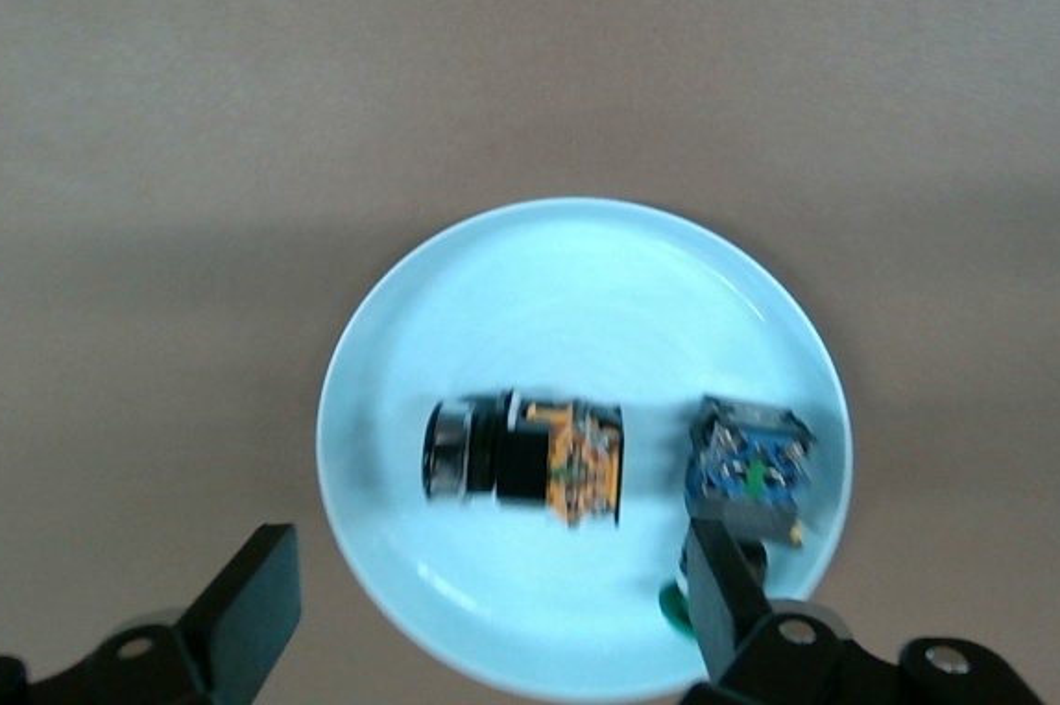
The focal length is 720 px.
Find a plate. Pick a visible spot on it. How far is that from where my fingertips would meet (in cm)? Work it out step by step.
Where the fingertips would meet: pixel (496, 540), depth: about 16.4 cm
Plate: pixel (569, 298), depth: about 25.2 cm
Forward = object depth - fingertip depth = 25.2 - 16.4 = 8.8 cm
Right of the fingertips: about 2.0 cm
Down from the fingertips: about -5.2 cm
Total distance = sqrt(forward^2 + right^2 + down^2) = sqrt(8.8^2 + 2.0^2 + (-5.2)^2) = 10.4 cm
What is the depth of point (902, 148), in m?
0.238
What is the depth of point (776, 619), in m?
0.111
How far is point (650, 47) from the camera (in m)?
0.240
